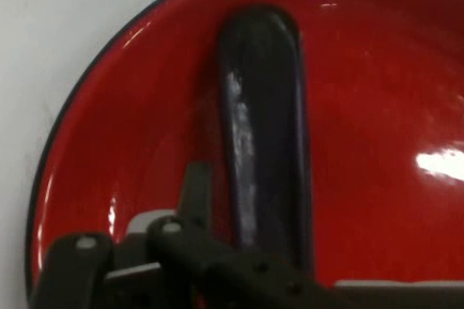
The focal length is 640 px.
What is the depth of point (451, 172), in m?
0.286
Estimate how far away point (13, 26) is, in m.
0.326
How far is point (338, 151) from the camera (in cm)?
29.2
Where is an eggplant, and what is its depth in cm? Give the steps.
Position in the image: (262, 120)
Edges: (225, 142), (303, 136)
Span in pixels = sqrt((303 - 225)^2 + (142 - 136)^2) = 78 px
Real span ≈ 3.3 cm
Depth = focal length * real span / span in pixels = 640 * 3.3 / 78 = 27.1 cm
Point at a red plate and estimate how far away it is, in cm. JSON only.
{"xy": [415, 56], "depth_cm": 30.6}
